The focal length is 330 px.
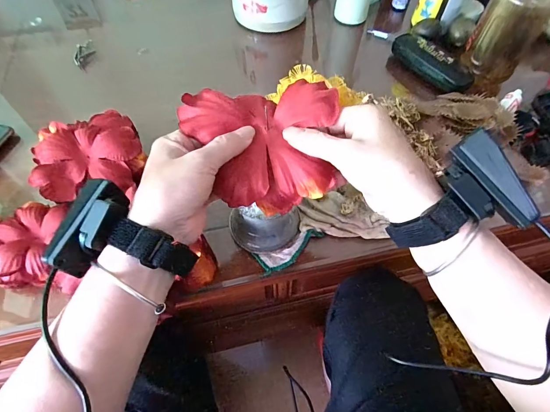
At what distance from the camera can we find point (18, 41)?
5.808 feet

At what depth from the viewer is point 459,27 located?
614 millimetres

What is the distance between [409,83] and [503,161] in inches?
17.29

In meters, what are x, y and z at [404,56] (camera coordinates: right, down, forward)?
(0.231, -0.268, 0.594)

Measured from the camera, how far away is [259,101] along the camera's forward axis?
0.305 m

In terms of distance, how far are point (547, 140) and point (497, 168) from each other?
387 millimetres

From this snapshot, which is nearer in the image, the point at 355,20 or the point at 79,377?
the point at 79,377

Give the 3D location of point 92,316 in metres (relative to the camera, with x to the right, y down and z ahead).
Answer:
(-0.118, 0.072, 0.214)

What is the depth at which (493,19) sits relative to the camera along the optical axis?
0.504 metres

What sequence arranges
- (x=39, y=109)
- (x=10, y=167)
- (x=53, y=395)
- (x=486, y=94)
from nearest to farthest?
(x=53, y=395) → (x=10, y=167) → (x=486, y=94) → (x=39, y=109)

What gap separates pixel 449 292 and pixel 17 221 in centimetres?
46.1

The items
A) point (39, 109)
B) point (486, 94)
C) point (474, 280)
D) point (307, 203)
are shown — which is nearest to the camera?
point (474, 280)

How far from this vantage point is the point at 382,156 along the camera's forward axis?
245 mm

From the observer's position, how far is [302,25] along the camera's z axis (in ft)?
2.292

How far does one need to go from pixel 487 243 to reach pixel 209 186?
0.209 m

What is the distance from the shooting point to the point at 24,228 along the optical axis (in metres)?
0.390

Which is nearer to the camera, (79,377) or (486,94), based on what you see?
(79,377)

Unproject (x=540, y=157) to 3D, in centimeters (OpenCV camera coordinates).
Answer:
(40.5, -7.4, 50.4)

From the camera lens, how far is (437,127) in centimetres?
49.3

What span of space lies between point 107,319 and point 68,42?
2158mm

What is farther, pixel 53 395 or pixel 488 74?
pixel 488 74

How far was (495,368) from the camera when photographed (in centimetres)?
25.5

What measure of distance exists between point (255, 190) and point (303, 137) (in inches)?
2.36
